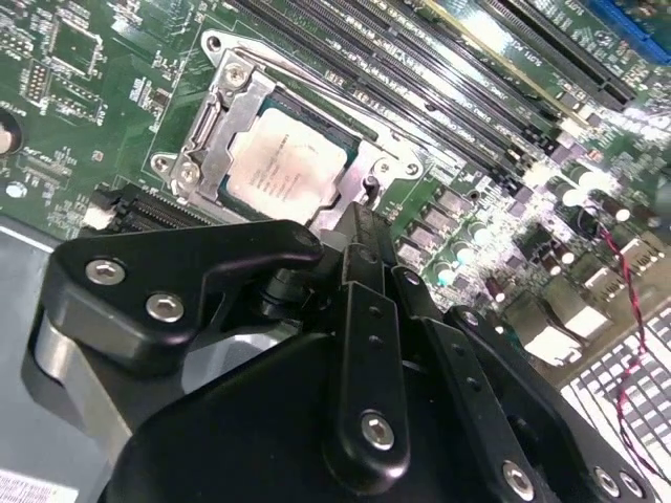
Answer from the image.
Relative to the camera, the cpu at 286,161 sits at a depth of 17.4 cm.
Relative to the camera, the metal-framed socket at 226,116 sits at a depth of 16.7 cm.
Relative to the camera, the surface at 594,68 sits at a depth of 15.6 cm.
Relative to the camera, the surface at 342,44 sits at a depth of 15.8 cm.
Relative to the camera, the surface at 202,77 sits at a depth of 16.5 cm.
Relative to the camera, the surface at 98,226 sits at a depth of 17.9 cm.
